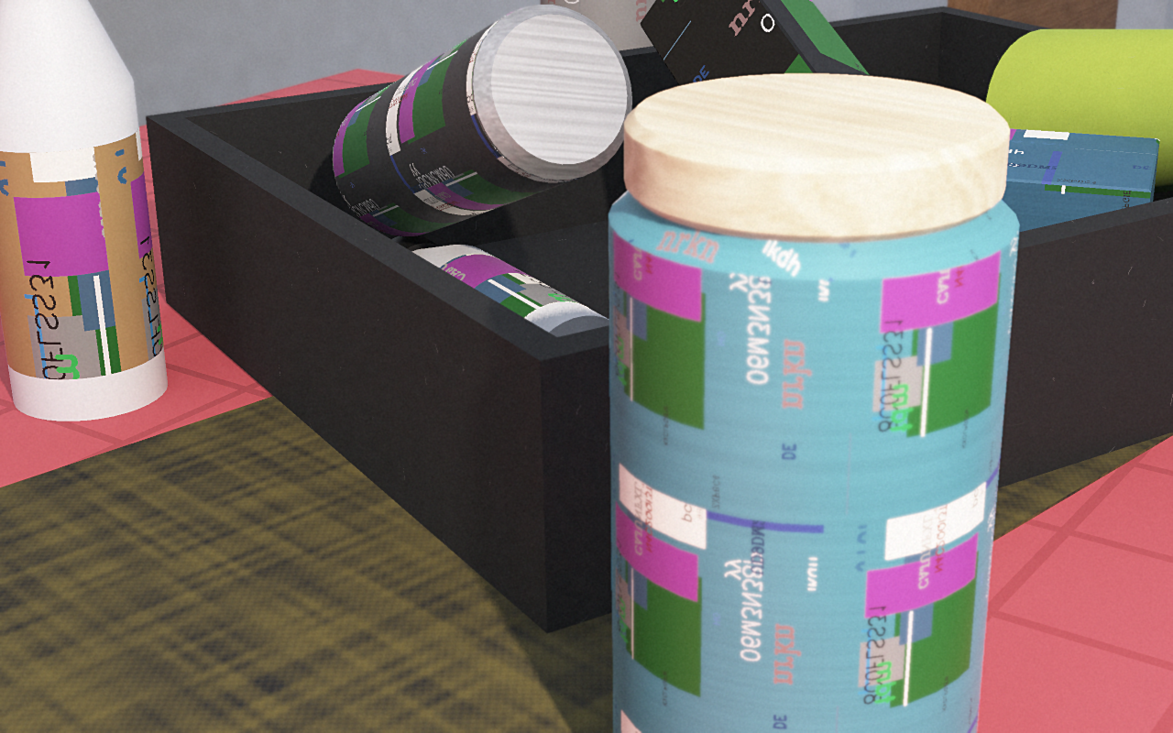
| the can located at [486, 124] depth (from camera) | 0.500 m. |
| distance the can located at [486, 124] to the jar located at [806, 404] | 0.223 m. |
| range to the jar located at [806, 404] | 0.302 m. |
| the spot at pixel [923, 451] distance from lens | 0.309 m. |
